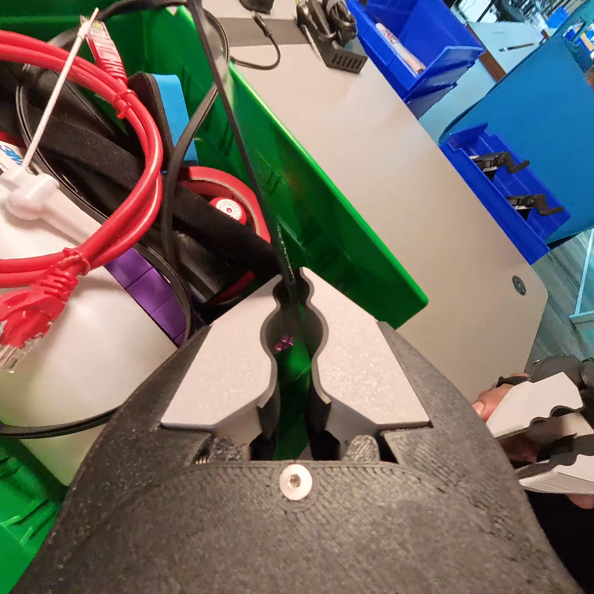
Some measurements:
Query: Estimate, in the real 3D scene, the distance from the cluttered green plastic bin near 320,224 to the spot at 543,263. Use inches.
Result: Approx. 133.0 in.
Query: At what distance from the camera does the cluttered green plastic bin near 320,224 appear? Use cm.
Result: Approx. 19.3 cm.
